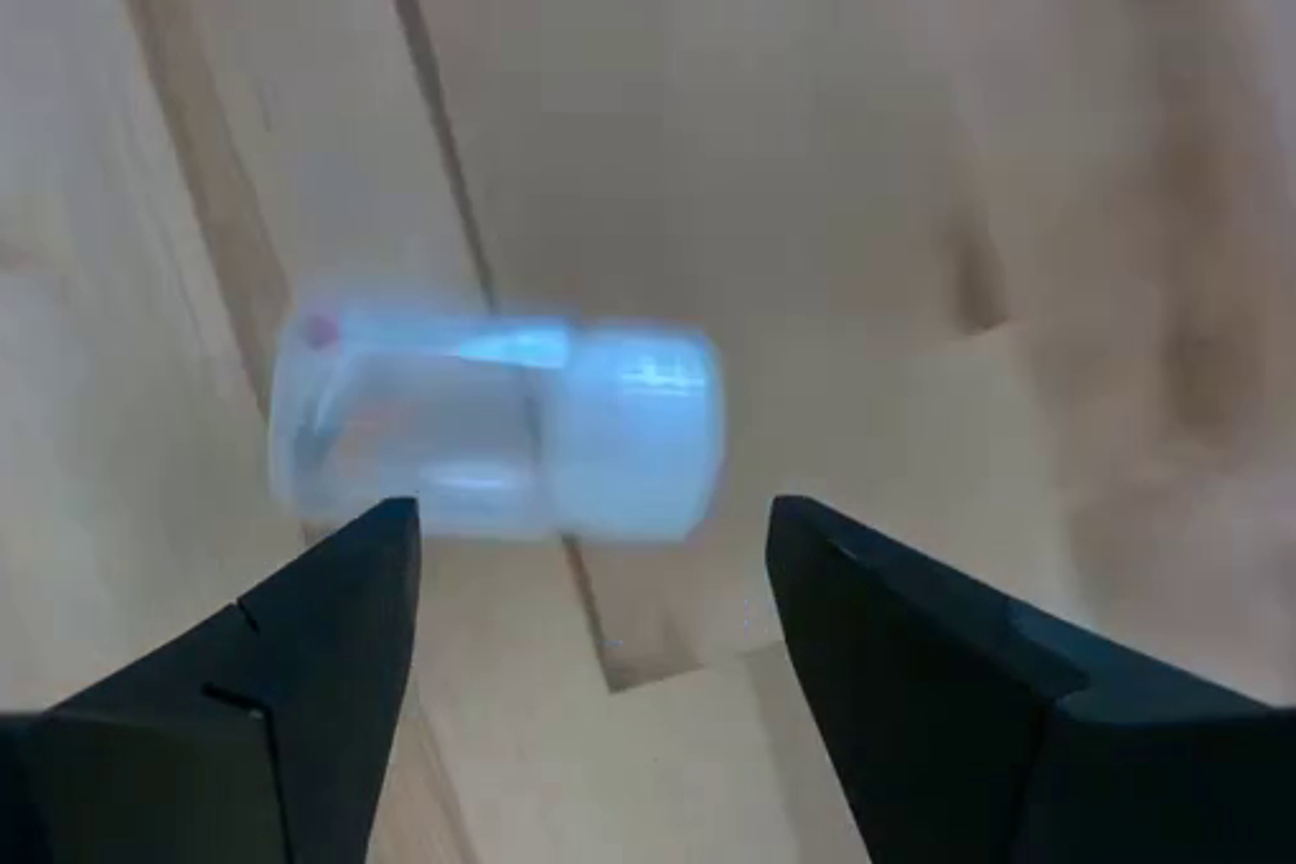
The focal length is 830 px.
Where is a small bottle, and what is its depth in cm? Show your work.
Location: (532, 420)
Endpoints: (274, 411), (722, 442)
Size in pixels = sqrt((722 - 274)^2 + (442 - 411)^2) = 449 px
Physical size: about 8.1 cm
Depth = focal length * physical size / size in pixels = 830 * 8.1 / 449 = 15.0 cm
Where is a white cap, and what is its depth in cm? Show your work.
Location: (634, 410)
Endpoints: (634, 329), (634, 540)
Size in pixels = 540 - 329 = 211 px
Physical size: about 3.8 cm
Depth = focal length * physical size / size in pixels = 830 * 3.8 / 211 = 14.9 cm
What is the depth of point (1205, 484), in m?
0.153
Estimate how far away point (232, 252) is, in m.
0.148
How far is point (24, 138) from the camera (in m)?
0.146
